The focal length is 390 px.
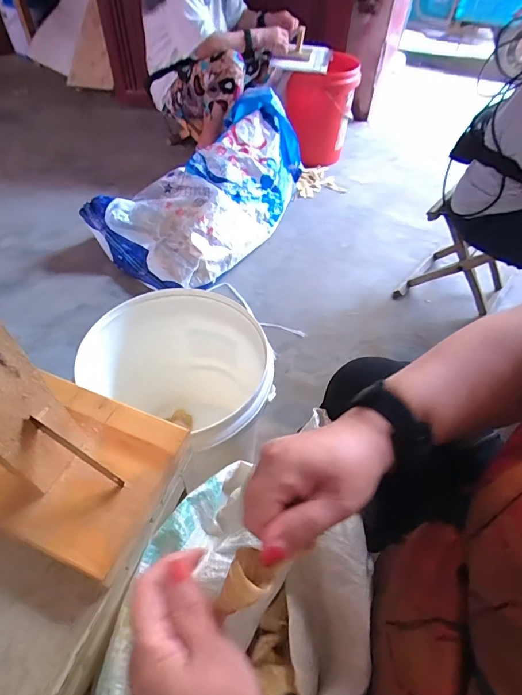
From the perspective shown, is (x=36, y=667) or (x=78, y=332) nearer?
(x=36, y=667)

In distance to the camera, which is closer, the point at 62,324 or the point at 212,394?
the point at 212,394

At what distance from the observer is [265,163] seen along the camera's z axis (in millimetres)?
1356

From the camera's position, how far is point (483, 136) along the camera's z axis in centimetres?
89.8

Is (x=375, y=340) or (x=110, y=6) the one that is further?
(x=110, y=6)

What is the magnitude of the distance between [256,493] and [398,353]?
2.949ft

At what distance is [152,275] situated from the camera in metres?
1.168

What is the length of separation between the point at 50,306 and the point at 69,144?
2.668ft

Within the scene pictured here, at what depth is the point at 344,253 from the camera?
138.6 centimetres

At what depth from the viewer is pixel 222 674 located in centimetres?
21.1

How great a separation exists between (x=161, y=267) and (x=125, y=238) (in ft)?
0.544

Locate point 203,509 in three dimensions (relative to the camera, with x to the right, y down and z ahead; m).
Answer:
(-0.059, 0.167, 0.407)

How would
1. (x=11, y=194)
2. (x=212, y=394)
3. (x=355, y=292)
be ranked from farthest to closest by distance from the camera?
(x=11, y=194), (x=355, y=292), (x=212, y=394)

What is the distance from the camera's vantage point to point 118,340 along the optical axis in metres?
0.710

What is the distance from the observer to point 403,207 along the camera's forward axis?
1609mm

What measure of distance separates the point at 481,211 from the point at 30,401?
0.936m

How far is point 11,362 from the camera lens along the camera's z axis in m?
0.266

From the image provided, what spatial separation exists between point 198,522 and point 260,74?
6.276ft

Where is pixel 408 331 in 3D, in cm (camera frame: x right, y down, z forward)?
(42.4, -4.5, 113.4)

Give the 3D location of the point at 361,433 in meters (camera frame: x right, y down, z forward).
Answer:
(0.070, 0.060, 0.272)

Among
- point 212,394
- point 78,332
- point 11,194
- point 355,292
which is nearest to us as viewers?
point 212,394

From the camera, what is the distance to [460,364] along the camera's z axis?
308 millimetres

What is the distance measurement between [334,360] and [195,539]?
719mm
